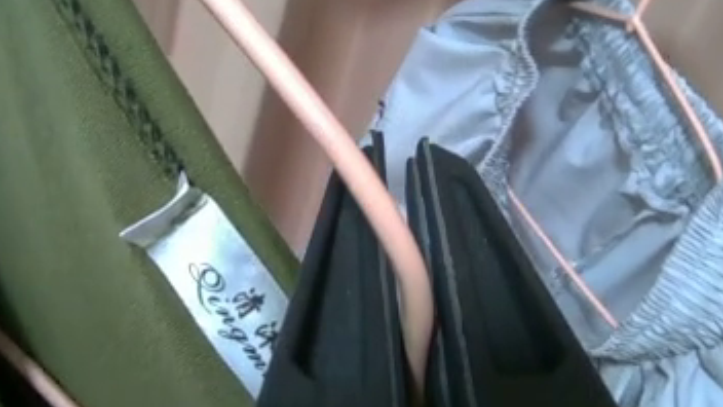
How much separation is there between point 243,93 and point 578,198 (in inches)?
14.44

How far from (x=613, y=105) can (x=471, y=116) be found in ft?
0.331

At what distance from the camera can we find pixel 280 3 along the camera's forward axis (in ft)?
1.870

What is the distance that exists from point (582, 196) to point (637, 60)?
9.5 centimetres

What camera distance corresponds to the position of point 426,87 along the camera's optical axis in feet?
1.672

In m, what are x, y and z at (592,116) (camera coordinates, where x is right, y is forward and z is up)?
(0.144, 0.419, 0.054)

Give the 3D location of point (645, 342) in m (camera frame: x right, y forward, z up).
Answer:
(0.134, 0.315, -0.065)

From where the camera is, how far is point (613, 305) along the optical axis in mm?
373

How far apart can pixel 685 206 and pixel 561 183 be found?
0.101 metres

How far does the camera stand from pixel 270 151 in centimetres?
72.6

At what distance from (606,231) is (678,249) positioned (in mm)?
97

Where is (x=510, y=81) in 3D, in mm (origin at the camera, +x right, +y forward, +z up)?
(96, 431, 79)

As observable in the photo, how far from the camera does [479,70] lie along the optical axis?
1.550 feet

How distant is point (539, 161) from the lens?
1.458ft

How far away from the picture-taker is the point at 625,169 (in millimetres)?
391

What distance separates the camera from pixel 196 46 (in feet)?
2.300

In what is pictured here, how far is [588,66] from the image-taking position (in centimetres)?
40.7
